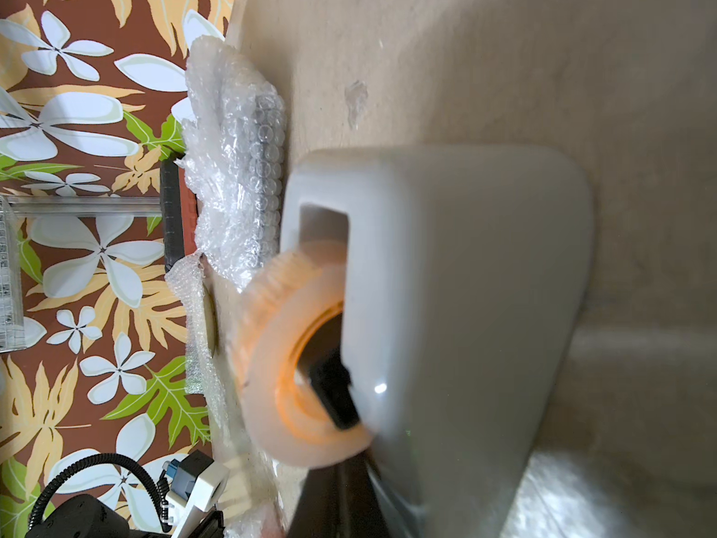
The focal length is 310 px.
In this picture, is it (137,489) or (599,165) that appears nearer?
(599,165)

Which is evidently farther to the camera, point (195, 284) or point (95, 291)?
point (95, 291)

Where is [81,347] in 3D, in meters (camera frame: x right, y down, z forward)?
(-0.638, 0.169, 0.661)

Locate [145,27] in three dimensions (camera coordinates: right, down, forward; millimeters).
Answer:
(-231, -244, 318)

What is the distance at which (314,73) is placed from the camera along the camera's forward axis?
0.160 metres

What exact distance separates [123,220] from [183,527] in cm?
71.1

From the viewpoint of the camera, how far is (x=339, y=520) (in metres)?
0.063

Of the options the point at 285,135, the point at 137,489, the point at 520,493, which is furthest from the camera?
the point at 137,489

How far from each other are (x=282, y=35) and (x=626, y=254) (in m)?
0.206

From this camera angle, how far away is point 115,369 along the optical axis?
2.272ft

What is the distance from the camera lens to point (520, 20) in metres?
0.078

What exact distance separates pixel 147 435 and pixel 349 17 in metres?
0.906

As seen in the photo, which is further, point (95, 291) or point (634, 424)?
point (95, 291)

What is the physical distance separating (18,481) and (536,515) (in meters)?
0.953

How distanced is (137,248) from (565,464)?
917 millimetres

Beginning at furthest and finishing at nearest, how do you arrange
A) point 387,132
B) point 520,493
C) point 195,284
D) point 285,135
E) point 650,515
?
point 195,284 > point 285,135 > point 387,132 > point 520,493 > point 650,515

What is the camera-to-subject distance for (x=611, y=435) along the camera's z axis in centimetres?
7.1

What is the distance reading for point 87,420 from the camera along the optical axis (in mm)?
650

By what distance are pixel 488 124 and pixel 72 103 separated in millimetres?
560

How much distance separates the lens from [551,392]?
78 mm

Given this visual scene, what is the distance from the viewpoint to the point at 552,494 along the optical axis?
8.2 centimetres

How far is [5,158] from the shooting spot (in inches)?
18.88

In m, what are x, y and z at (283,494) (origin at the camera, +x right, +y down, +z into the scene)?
(-0.068, 0.188, 0.272)
